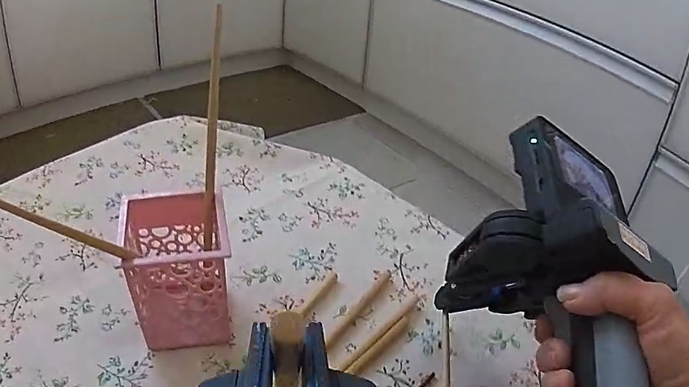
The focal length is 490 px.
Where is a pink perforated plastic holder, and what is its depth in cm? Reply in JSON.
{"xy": [177, 285], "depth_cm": 32.9}
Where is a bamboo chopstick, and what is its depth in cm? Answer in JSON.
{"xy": [124, 253], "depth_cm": 30.1}
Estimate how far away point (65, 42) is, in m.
1.10
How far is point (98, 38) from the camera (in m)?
1.15
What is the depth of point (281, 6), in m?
1.40
